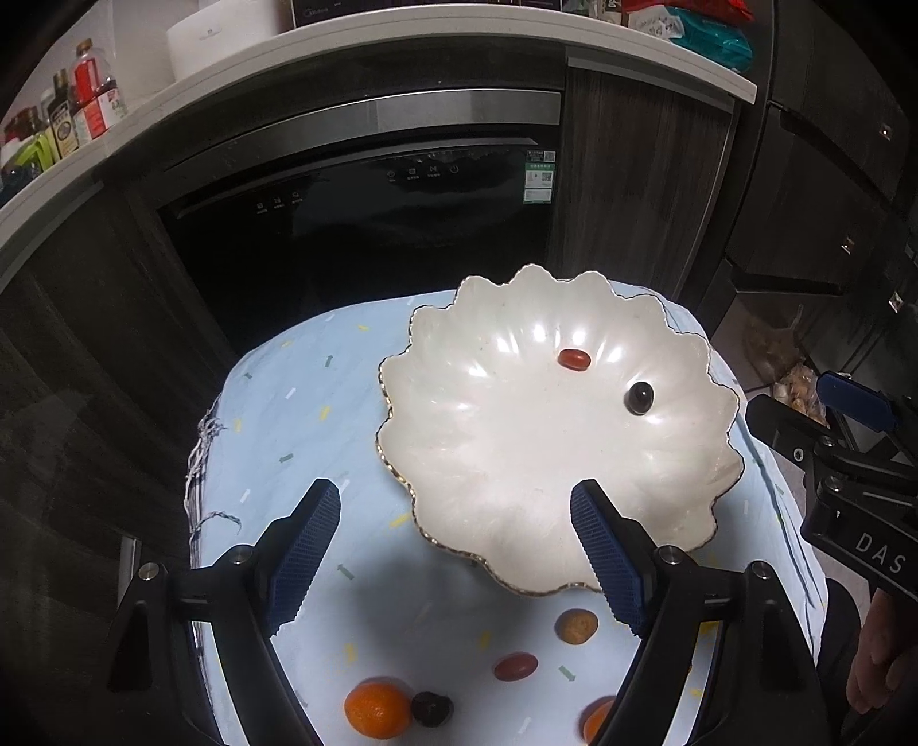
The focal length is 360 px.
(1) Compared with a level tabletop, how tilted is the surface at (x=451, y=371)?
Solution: 47 degrees
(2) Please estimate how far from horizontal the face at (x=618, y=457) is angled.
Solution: 3 degrees
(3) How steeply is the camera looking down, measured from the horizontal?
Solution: 52 degrees
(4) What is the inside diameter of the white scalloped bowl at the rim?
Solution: 26.5 cm
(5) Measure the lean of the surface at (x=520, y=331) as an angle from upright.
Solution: 47 degrees
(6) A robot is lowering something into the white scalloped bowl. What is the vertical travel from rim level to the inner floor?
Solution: 5.9 cm
